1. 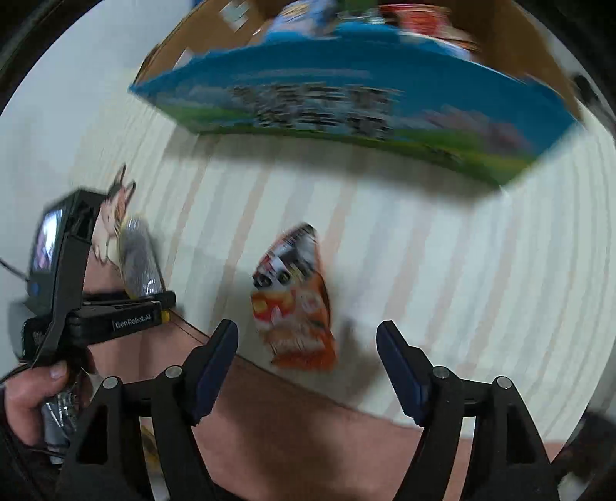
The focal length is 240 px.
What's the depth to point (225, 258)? Seen from the camera, point (225, 258) lies at a depth of 17.2 centimetres.
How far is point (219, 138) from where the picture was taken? Seen from the camera, point (219, 138) lies at a depth of 18.3 centimetres.
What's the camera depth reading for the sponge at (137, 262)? From the lens, the sponge at (137, 262) is about 17.3 centimetres away.
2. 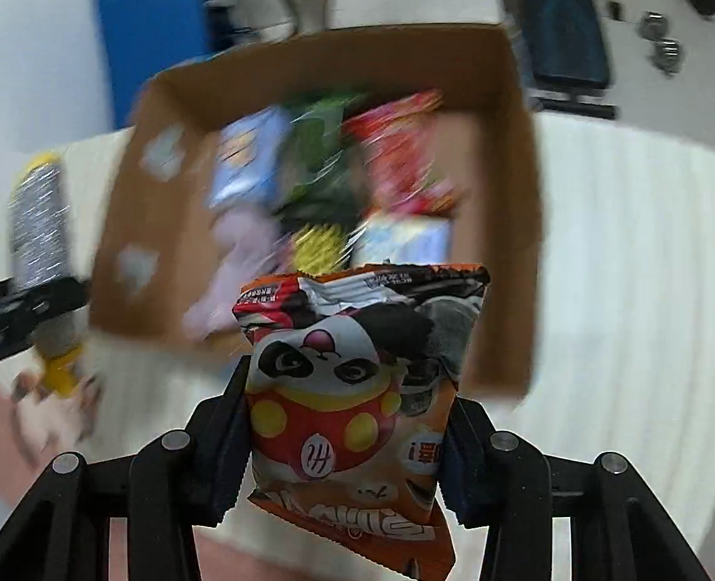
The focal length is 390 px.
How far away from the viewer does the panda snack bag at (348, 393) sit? The panda snack bag at (348, 393) sits 8.9 centimetres from the camera.
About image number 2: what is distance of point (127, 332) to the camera The distance from the camera to point (127, 332) is 32.5 centimetres.
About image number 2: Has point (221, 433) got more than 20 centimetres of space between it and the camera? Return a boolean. False
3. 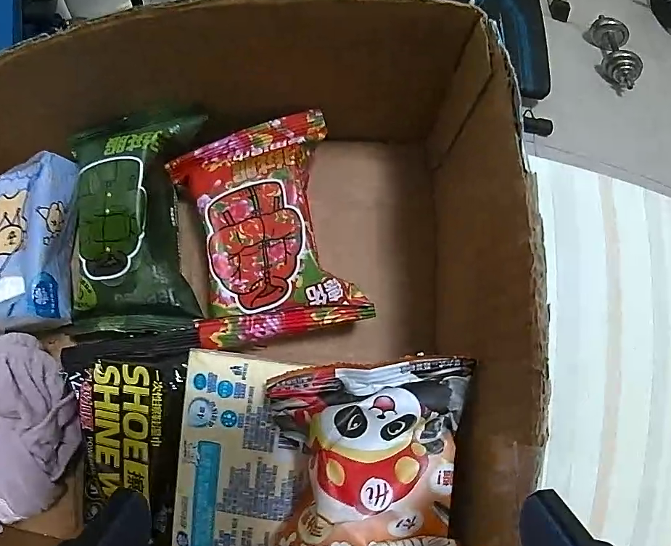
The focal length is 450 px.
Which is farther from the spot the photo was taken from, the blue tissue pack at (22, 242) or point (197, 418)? Of the two, the blue tissue pack at (22, 242) and point (197, 418), the farther is the blue tissue pack at (22, 242).
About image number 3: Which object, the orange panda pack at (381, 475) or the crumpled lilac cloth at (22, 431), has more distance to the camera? For the orange panda pack at (381, 475) versus the crumpled lilac cloth at (22, 431), the deeper object is the crumpled lilac cloth.
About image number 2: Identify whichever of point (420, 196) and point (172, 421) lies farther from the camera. Measured from the camera, the farther of point (420, 196) and point (172, 421) is point (172, 421).
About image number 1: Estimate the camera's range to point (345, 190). Measured from the camera, point (345, 190) is 15.1 centimetres away.
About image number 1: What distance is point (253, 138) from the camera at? Point (253, 138) has a depth from the camera of 17.3 centimetres.
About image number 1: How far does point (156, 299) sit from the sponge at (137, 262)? The sponge at (137, 262) and point (156, 299) are 4.6 centimetres apart.
